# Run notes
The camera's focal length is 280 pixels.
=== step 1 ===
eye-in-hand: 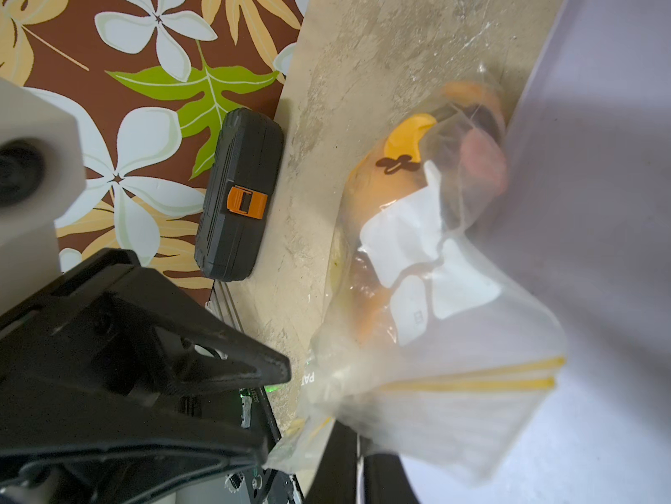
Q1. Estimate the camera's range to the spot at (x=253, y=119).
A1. 41.5 centimetres.

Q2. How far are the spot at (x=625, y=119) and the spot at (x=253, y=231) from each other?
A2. 41.6 centimetres.

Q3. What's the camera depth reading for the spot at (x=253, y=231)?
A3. 44.5 centimetres.

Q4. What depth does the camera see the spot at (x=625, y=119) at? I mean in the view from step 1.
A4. 11.9 centimetres.

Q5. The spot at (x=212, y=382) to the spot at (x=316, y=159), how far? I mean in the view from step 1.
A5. 27.2 centimetres.

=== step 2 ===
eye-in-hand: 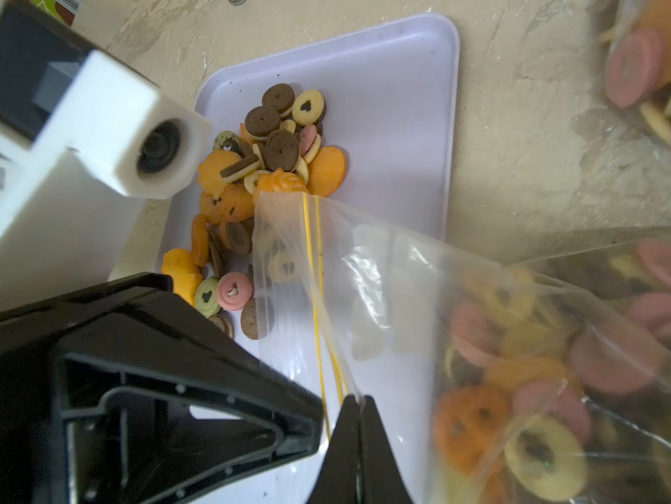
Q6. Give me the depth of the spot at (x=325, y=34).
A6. 27.0 centimetres.

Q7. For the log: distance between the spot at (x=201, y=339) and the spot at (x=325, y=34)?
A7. 27.9 centimetres.

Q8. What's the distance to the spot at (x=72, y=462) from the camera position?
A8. 8.6 centimetres.

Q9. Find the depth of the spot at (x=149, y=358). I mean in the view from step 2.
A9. 9.2 centimetres.

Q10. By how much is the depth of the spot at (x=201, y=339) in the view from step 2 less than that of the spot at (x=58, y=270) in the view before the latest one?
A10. 2.2 centimetres.

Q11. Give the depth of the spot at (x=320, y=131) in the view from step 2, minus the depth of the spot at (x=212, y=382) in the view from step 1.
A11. 9.6 centimetres.

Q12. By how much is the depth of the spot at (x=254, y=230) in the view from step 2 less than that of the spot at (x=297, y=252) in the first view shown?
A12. 12.9 centimetres.

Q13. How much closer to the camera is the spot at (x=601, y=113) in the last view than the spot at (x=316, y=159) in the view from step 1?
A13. 20.2 centimetres.

